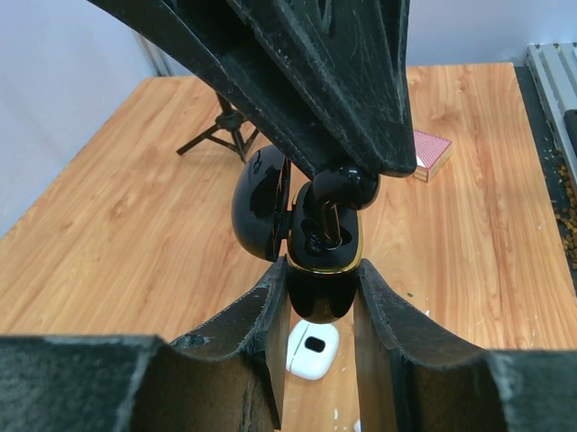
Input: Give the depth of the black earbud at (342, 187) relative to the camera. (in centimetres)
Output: 9.3 centimetres
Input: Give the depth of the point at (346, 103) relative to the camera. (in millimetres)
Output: 82 millimetres
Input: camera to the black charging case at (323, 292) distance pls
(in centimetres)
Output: 11.2 centimetres
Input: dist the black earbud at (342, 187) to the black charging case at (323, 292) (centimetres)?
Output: 3.4 centimetres
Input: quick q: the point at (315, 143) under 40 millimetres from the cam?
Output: No
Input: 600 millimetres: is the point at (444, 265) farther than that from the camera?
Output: No
